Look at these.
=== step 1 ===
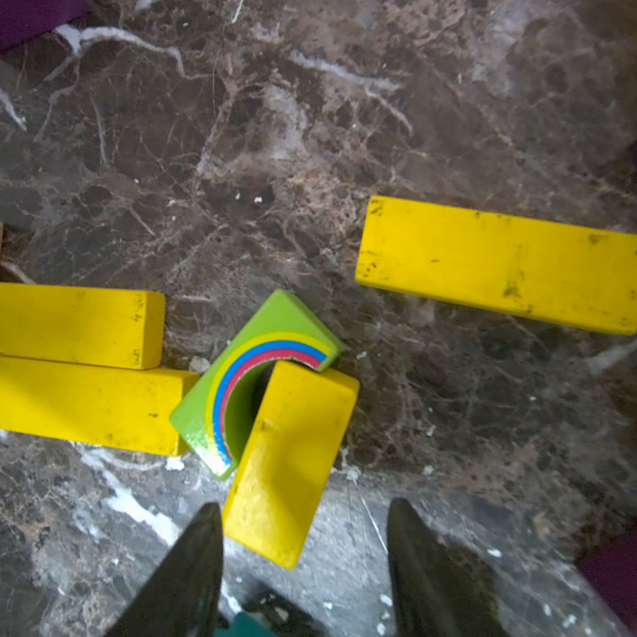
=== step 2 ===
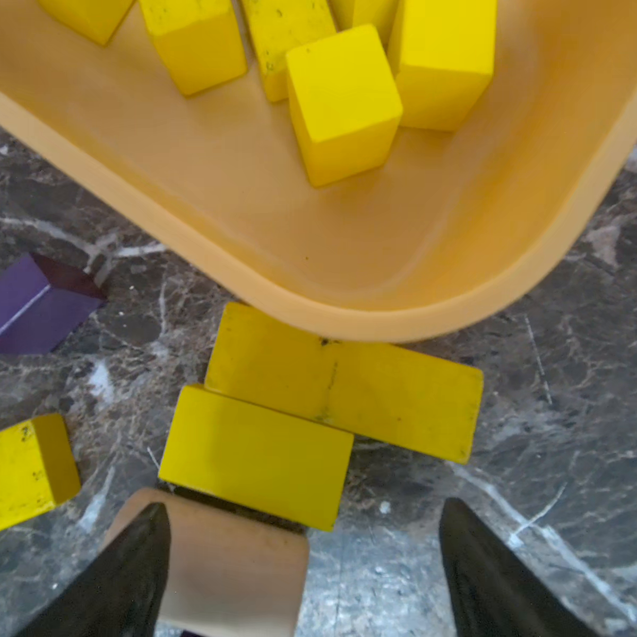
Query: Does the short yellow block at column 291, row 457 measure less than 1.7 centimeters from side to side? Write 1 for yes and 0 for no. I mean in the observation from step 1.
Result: 0
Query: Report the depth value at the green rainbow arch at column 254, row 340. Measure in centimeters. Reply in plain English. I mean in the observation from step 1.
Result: The green rainbow arch at column 254, row 340 lies at roughly 12.1 centimeters from the camera.
